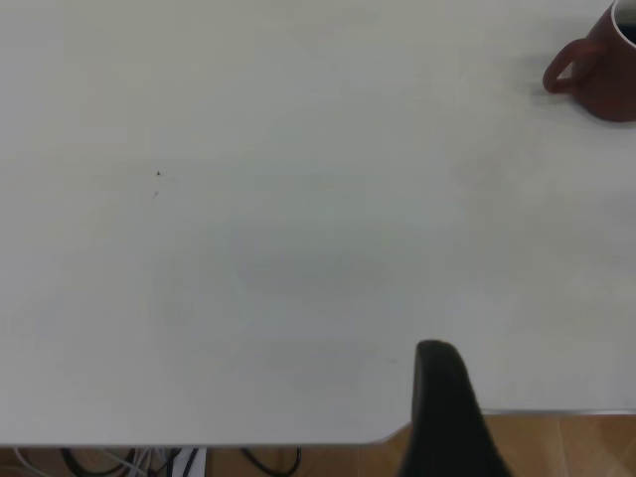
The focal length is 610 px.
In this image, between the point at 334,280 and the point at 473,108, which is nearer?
the point at 334,280

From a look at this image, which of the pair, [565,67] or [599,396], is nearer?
[599,396]

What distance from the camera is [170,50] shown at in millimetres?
609

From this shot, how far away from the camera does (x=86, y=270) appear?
50.8 centimetres

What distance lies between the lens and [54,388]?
1.533ft

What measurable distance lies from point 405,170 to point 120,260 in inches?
10.23

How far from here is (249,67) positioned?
0.600 metres

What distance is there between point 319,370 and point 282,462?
2.958 ft

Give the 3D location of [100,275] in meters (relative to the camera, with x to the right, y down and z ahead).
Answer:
(-0.185, 0.025, 0.506)

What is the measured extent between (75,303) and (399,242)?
272mm

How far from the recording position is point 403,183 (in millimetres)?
545

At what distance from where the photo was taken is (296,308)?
19.45 inches

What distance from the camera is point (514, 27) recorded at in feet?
2.044

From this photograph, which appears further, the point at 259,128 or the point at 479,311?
the point at 259,128

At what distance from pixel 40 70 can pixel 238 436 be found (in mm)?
405

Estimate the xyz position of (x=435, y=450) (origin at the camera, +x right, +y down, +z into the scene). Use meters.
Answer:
(0.015, 0.028, 0.085)

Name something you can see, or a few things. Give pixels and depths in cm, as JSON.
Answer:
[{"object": "cup", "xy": [606, 71], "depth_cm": 52.2}]

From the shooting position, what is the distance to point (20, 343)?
48.2cm
